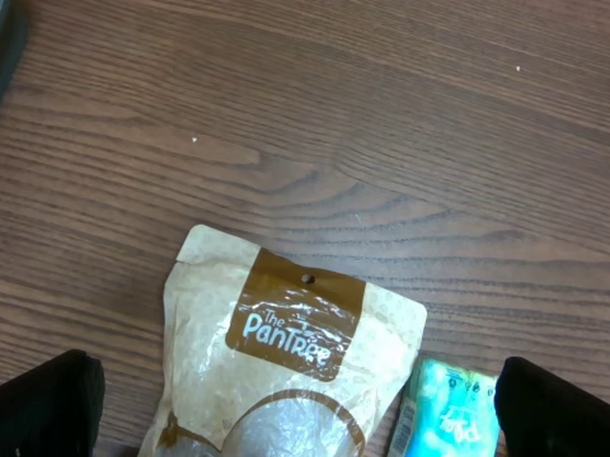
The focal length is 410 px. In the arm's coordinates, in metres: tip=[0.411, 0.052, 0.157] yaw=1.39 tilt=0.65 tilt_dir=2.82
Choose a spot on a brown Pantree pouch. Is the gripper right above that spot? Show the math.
Brown Pantree pouch: pixel (292, 338)
Where the gripper would land: (268, 335)
Offset right in the picture ≈ 0.013 m
Offset up in the picture ≈ -0.002 m
Picture right, in the arm's axes = (cos(yaw), sin(yaw)) = (cos(1.39), sin(1.39)) = (0.180, 0.984)
Picture up, in the arm's axes = (-sin(yaw), cos(yaw)) = (-0.984, 0.180)
Move = offset right × picture right + offset up × picture up = 0.013 × (0.180, 0.984) + (-0.002) × (-0.984, 0.180) = (0.004, 0.012) m
Goal = tip + move = (0.411, 0.052) + (0.004, 0.012) = (0.415, 0.064) m
Length of the move = √(0.004² + 0.012²) = 0.013 m
Lined up (within 0.02 m)? 0.013 < 0.02, so yes
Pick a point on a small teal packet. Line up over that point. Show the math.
Small teal packet: pixel (449, 427)
Where the gripper would land: (268, 335)
Offset right in the picture ≈ 0.101 m
Offset up in the picture ≈ -0.051 m
Picture right, in the arm's axes = (cos(yaw), sin(yaw)) = (cos(1.39), sin(1.39)) = (0.180, 0.984)
Picture up, in the arm's axes = (-sin(yaw), cos(yaw)) = (-0.984, 0.180)
Move = offset right × picture right + offset up × picture up = 0.101 × (0.180, 0.984) + (-0.051) × (-0.984, 0.180) = (0.068, 0.090) m
Goal = tip + move = (0.411, 0.052) + (0.068, 0.090) = (0.479, 0.142) m
Length of the move = √(0.068² + 0.090²) = 0.113 m
Lined up to begin with (within 0.02 m)? 0.113 ≥ 0.02, so no
